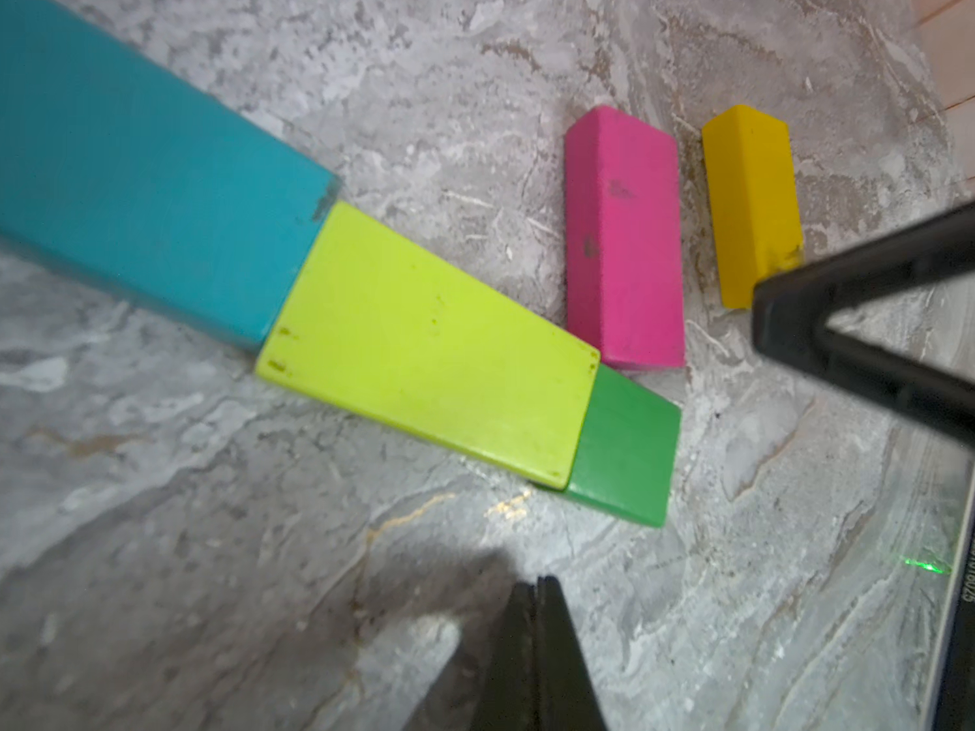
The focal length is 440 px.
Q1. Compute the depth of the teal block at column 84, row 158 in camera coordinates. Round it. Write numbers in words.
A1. two inches

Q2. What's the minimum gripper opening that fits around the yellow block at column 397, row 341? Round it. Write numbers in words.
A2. one inch

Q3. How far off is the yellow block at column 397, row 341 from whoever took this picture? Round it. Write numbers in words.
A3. three inches

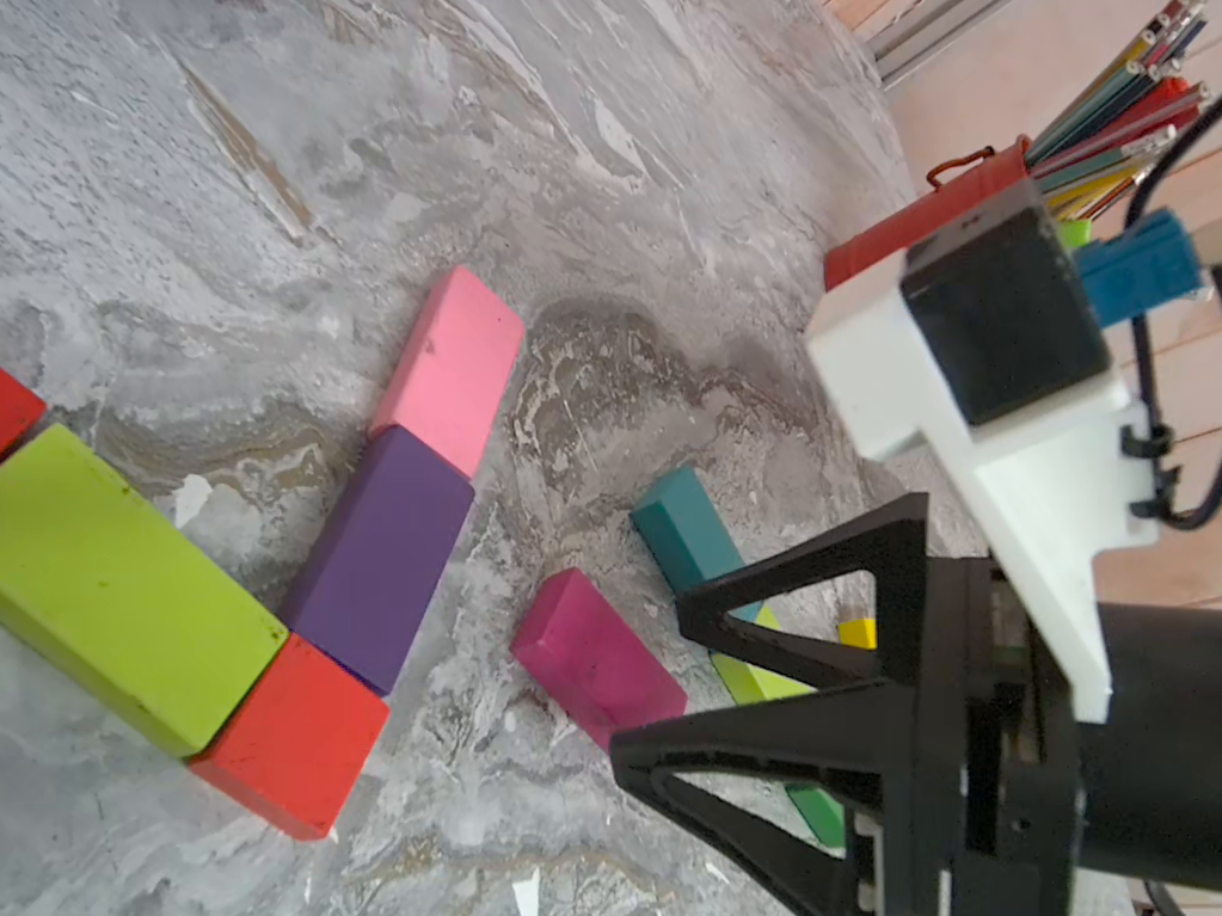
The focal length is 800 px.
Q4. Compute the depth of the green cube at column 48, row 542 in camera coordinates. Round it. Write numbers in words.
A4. six inches

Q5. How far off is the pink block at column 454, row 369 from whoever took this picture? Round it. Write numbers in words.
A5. nine inches

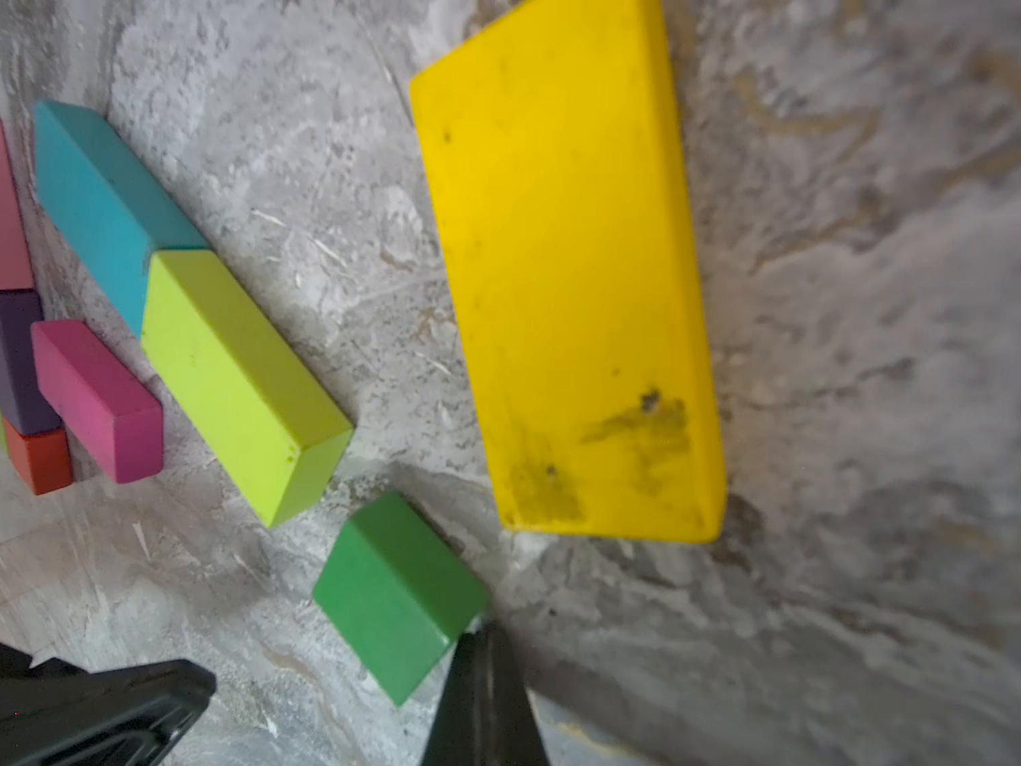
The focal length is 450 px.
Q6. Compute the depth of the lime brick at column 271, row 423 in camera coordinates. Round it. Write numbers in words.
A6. four inches

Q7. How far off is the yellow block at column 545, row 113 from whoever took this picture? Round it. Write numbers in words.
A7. two inches

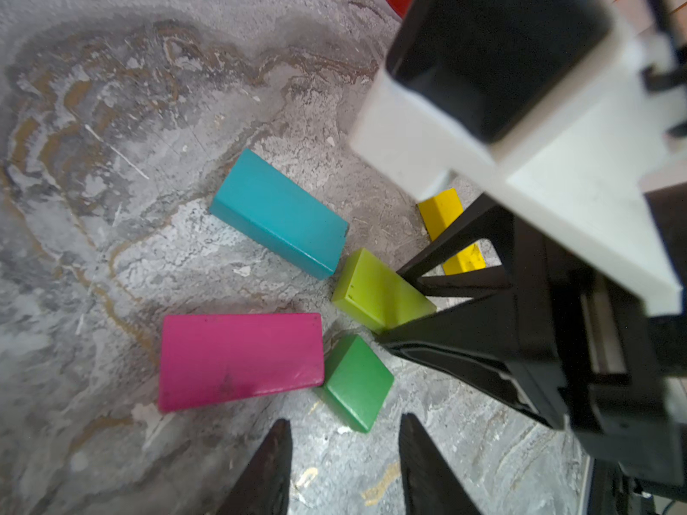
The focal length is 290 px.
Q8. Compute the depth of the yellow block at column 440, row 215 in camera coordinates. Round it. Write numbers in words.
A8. eight inches

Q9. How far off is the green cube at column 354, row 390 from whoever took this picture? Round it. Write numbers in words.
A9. five inches

